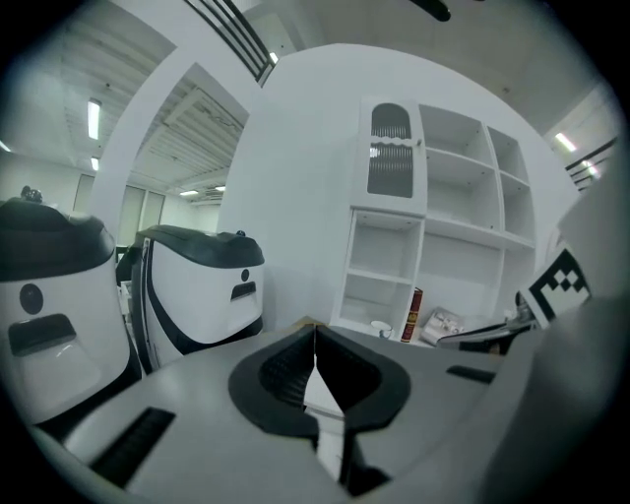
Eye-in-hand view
Input: am i right that point (205, 320) is further from camera than point (389, 215)
Yes or no?
Output: No
Input: I need to know which is nearer the camera, point (180, 301) or point (380, 318). Reply in plain English.
Output: Of point (180, 301) and point (380, 318), the camera is closer to point (180, 301).
Input: By what amount is point (244, 149) deeper than point (411, 217)? Reply in plain English.
Output: From the camera, point (244, 149) is more distant than point (411, 217) by 0.655 m.
